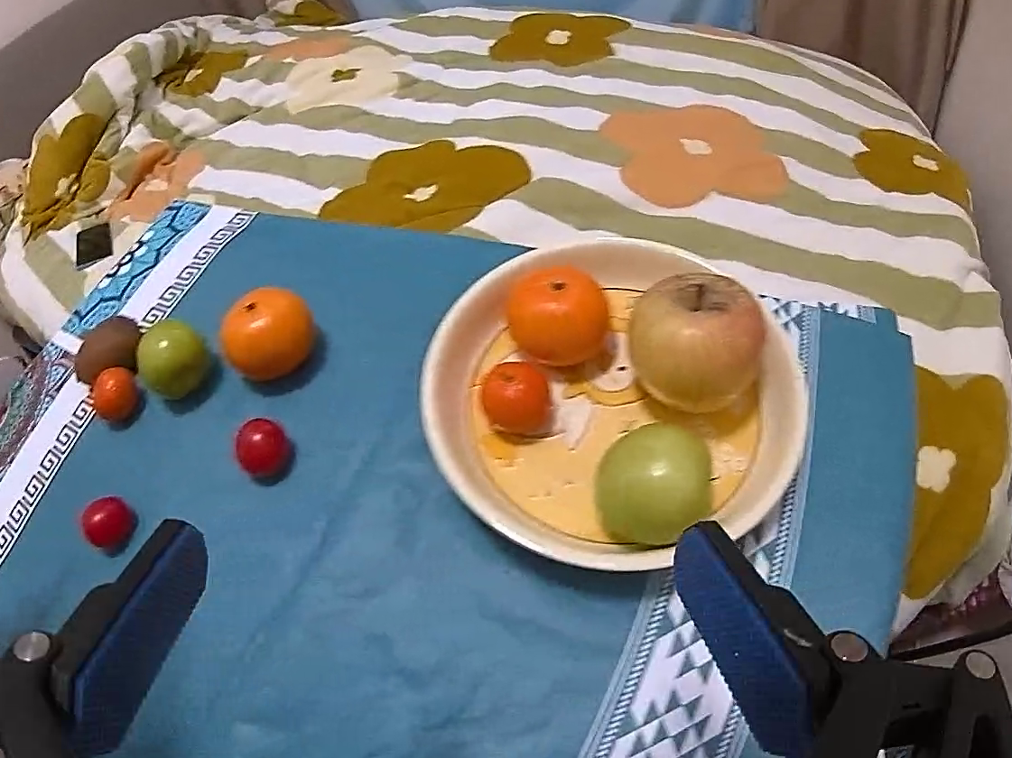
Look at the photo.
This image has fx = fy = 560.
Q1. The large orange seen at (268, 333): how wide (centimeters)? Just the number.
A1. 5.9

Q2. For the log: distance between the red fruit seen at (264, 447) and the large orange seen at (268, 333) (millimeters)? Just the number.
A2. 69

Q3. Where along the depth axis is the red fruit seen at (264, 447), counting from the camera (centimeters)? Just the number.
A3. 29.2

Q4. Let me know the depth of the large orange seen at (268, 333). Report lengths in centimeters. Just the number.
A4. 31.8

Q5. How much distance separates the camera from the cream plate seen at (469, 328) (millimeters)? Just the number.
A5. 310

